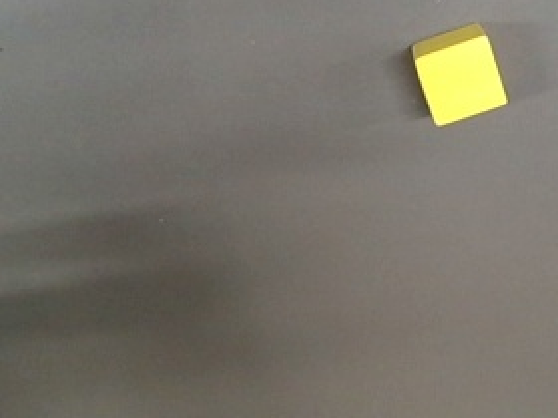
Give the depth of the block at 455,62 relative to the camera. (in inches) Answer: ~19.8 inches.
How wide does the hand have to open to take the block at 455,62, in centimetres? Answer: ~4.9 centimetres.
